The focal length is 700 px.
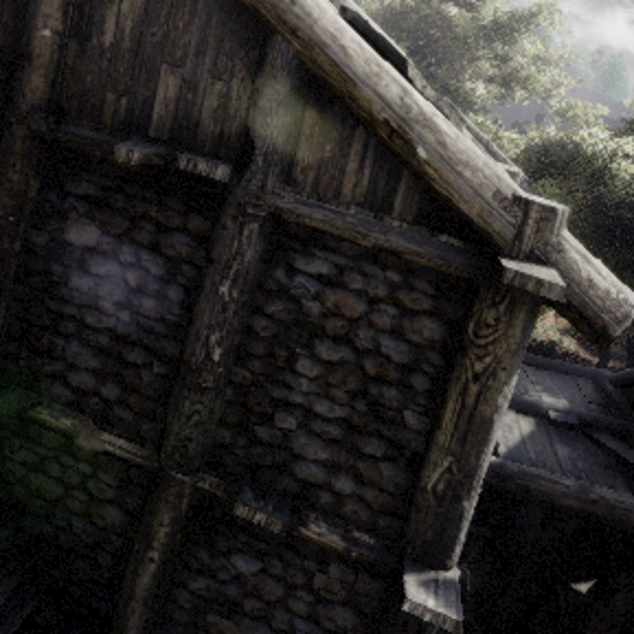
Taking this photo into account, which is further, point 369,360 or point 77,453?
point 77,453

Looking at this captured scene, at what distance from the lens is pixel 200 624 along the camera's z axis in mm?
7702

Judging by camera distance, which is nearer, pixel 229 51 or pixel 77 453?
pixel 229 51

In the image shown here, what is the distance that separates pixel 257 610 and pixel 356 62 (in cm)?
538

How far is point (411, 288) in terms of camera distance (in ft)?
21.4

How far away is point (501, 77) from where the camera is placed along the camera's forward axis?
20917 millimetres

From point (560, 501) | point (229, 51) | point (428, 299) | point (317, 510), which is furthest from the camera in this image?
point (560, 501)

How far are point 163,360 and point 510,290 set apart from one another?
10.7 feet

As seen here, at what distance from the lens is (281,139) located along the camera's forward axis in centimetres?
616

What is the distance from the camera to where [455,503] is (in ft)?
22.3

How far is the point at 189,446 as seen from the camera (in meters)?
7.00

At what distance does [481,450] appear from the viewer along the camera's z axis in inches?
264

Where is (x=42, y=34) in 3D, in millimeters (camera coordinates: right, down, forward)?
(-2590, -2676, 6029)

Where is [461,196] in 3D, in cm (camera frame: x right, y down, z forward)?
(120, -106, 609)

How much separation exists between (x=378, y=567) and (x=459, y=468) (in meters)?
1.28

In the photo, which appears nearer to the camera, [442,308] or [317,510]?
[442,308]

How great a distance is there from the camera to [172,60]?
613 cm

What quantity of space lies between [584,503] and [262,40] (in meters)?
6.87

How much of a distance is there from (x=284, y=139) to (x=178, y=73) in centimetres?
118

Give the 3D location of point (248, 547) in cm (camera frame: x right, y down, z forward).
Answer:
(-72, 219, 740)

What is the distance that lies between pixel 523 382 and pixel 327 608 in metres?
6.49

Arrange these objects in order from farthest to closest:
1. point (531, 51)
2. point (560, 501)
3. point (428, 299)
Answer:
point (531, 51)
point (560, 501)
point (428, 299)

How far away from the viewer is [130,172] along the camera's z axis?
649cm
